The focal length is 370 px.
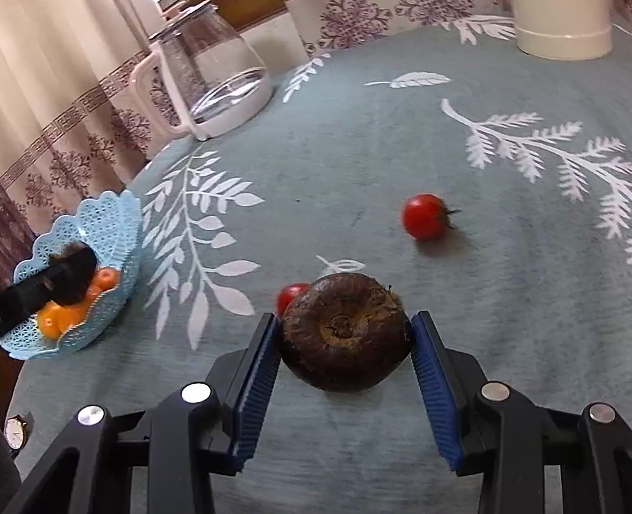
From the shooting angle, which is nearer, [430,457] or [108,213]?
[430,457]

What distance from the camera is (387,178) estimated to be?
0.27m

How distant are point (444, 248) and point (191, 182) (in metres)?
0.33

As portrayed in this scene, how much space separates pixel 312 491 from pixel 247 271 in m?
0.17

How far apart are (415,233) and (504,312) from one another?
73mm

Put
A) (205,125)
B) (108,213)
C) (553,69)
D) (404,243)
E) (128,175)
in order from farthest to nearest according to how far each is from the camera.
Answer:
1. (128,175)
2. (205,125)
3. (108,213)
4. (553,69)
5. (404,243)

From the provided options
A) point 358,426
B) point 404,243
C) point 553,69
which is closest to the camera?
point 358,426

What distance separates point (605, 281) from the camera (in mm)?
143

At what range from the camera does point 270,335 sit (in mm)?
109

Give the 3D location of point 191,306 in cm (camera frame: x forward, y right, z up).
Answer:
(27.3, -9.6, -3.9)

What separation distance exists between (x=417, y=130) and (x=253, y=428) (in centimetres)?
28.2

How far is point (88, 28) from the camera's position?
1.886ft

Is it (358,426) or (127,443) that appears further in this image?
(358,426)

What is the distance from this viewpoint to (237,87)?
0.53 meters

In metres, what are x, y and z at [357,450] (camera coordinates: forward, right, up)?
(0.150, 0.017, -0.087)

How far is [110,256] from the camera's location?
382 millimetres

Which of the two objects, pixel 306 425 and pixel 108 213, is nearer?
pixel 306 425

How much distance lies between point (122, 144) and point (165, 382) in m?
0.79

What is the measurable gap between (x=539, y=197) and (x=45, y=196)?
4.724ft

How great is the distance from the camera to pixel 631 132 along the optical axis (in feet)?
0.61

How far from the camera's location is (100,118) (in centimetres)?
73.7

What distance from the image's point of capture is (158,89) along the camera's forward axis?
0.67 m

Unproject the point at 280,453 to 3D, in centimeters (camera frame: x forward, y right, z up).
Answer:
(16.3, -1.9, -9.7)
